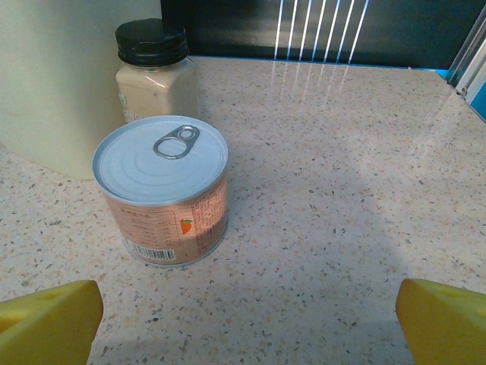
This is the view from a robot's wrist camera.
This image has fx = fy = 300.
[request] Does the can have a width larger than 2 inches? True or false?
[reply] True
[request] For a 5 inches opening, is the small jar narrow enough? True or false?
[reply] True
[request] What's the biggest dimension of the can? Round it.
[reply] In the real world, the longest dimension of the can is about 4 inches.
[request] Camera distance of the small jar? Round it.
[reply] Relative to the camera, the small jar sits at a depth of 7 inches.
